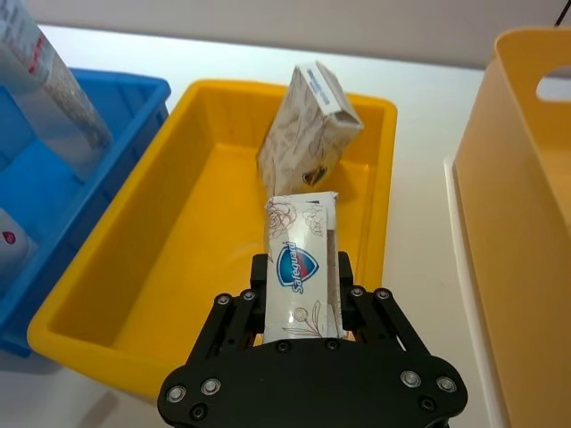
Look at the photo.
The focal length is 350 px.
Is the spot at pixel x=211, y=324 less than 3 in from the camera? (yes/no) no
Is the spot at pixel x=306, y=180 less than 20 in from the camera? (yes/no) yes
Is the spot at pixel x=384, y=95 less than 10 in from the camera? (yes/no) no
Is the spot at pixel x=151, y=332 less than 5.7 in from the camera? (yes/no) no
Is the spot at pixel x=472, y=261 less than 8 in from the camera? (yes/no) no
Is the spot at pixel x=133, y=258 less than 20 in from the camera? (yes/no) yes
